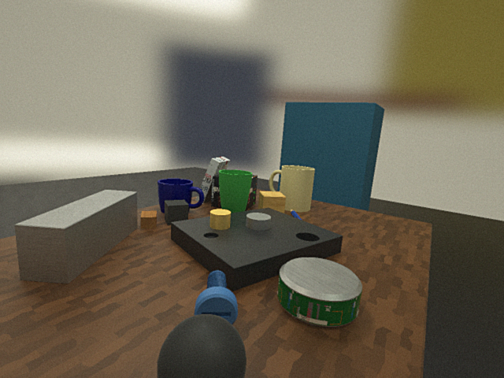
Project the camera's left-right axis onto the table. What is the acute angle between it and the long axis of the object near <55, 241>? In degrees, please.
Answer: about 89°
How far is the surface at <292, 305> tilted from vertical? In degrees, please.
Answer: about 0°
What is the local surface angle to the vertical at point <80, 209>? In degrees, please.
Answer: about 90°
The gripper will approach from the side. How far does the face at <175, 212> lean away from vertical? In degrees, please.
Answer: about 0°
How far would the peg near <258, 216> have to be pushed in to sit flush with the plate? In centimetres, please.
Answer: about 1.6 centimetres
